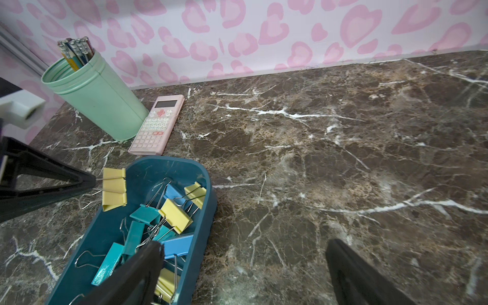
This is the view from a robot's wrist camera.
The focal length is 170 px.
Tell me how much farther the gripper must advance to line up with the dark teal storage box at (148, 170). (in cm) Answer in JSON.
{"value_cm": 19.3}
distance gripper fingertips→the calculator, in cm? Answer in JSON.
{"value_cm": 35.6}
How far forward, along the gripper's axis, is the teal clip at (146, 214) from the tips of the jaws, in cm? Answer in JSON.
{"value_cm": 14.8}
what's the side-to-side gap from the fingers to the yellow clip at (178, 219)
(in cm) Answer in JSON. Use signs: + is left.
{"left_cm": 9.9}
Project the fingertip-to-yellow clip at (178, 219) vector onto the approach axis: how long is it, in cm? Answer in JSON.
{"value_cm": 13.1}
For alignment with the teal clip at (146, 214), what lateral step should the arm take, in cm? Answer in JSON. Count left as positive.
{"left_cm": 16.0}
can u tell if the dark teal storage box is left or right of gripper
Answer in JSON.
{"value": "left"}
